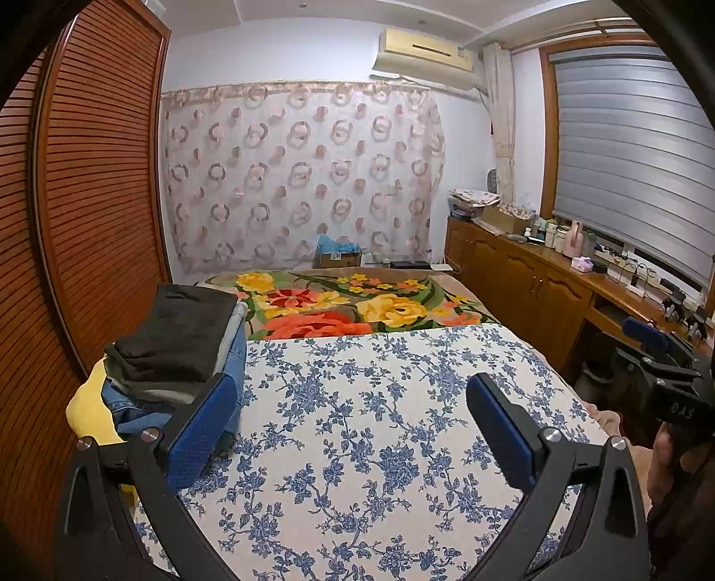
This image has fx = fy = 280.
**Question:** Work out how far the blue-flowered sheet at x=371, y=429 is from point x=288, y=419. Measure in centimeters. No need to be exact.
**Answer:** About 11 cm.

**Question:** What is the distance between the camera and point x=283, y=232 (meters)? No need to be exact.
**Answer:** About 1.95 m.

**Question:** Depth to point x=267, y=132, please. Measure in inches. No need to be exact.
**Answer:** About 63 in.

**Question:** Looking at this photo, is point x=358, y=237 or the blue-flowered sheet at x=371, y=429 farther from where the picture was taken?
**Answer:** Point x=358, y=237.

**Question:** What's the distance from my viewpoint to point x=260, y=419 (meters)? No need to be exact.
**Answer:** About 0.32 m.

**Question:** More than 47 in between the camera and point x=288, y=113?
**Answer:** Yes.

